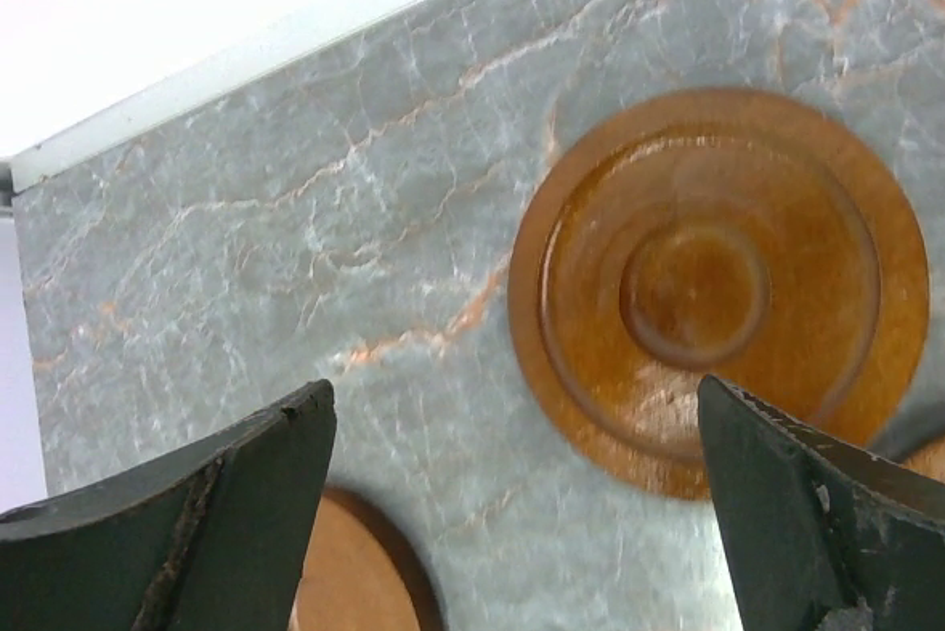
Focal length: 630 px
* **fingertips to the ringed coaster located at (x=717, y=233) along approach axis:** 41 mm
* **sideways offset of the ringed coaster located at (x=717, y=233) from fingertips:** Right 53 mm
